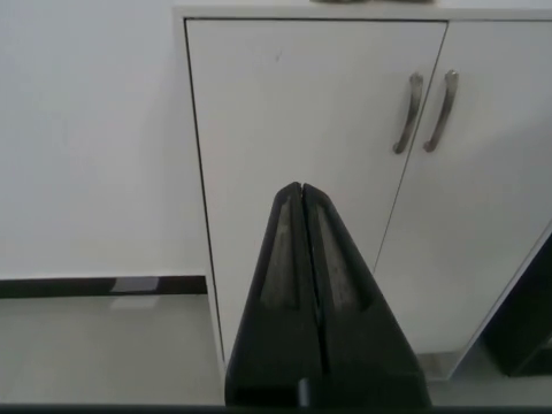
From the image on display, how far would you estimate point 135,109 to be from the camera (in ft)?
1.587

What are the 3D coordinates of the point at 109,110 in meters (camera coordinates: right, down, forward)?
(-0.214, -0.124, 0.481)

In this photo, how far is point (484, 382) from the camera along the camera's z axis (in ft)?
2.085

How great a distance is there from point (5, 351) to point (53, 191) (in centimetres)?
30.5

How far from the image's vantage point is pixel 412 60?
10.43 inches

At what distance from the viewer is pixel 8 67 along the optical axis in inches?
17.22

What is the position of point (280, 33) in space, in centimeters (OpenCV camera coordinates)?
(0.2, -11.3, 24.5)

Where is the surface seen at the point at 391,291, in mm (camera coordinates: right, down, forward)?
(137, 101, 445)

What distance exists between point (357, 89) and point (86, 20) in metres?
0.324

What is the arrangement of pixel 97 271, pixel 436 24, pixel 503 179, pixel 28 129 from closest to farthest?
pixel 436 24
pixel 503 179
pixel 28 129
pixel 97 271

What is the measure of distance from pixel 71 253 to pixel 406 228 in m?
0.563

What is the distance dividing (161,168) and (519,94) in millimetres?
437

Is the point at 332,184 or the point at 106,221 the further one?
the point at 106,221

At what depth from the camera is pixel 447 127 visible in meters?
0.303

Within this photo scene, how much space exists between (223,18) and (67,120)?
0.345 m

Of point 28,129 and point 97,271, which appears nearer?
point 28,129

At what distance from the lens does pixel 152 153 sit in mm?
528

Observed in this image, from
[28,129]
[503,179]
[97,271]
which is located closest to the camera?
[503,179]

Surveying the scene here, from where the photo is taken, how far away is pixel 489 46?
0.264 m

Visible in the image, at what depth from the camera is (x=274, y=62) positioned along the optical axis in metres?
0.257

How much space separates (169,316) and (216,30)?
1.896 ft

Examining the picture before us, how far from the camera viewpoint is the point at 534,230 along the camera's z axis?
1.313 feet

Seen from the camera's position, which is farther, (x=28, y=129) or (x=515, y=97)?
(x=28, y=129)
